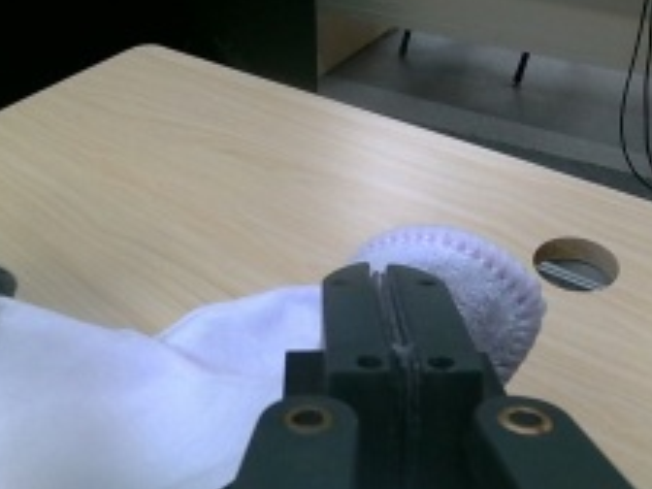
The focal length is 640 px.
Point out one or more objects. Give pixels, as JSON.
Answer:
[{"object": "cloth", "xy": [68, 411]}]

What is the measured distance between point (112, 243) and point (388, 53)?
1824 mm

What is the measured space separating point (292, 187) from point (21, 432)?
0.27 metres

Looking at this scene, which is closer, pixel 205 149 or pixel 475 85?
pixel 205 149

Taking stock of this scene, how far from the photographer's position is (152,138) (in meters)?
0.56

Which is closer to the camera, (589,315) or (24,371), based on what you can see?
(24,371)

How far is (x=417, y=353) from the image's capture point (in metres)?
0.08

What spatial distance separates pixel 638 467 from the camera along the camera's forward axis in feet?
0.93

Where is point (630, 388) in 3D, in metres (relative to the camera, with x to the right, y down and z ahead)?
(0.153, 0.073, 0.315)

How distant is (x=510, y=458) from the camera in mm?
62

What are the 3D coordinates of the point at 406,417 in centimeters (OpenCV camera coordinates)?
(1.0, 2.2, 8.1)

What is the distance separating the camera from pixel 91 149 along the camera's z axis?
1.824 feet

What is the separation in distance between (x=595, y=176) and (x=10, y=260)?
4.493 feet

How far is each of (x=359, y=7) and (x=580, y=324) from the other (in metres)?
1.53

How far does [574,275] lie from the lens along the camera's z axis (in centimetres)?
38.6

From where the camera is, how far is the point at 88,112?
61.2 centimetres

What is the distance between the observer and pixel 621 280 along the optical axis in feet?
1.22

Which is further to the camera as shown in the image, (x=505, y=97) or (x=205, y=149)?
(x=505, y=97)
